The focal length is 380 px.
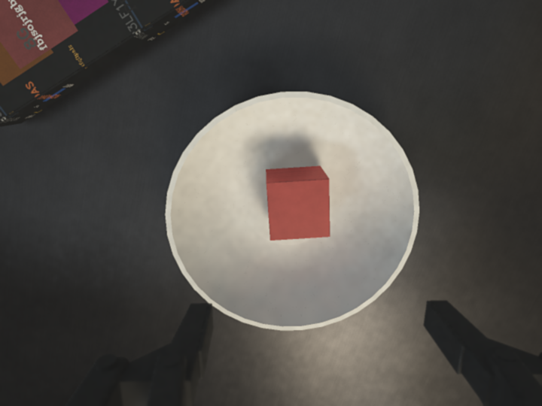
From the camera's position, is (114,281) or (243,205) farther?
(114,281)

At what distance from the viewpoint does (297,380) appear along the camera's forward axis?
1.007 ft

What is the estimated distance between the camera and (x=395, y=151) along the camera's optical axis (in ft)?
0.691

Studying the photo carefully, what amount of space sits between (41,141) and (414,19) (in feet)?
0.811

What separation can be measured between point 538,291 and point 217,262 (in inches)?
9.56

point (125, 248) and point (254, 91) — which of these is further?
point (125, 248)

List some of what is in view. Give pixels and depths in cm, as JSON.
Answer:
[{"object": "bowl", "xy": [237, 216], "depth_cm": 25.9}, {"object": "block", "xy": [298, 203], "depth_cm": 21.9}]

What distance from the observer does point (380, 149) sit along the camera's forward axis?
0.220 m

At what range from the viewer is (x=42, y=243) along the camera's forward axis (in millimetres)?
267

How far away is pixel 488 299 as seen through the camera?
0.287 meters

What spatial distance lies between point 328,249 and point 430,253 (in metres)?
0.077

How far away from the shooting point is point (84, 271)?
0.274m

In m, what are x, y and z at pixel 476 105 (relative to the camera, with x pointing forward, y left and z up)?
(0.243, -0.133, 0.063)

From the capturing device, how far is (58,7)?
7.72 inches

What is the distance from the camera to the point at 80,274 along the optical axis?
27.5 cm

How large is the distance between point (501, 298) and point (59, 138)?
0.336 meters

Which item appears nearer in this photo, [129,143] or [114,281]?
[129,143]

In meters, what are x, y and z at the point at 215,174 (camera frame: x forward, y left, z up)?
(0.239, 0.035, 0.018)
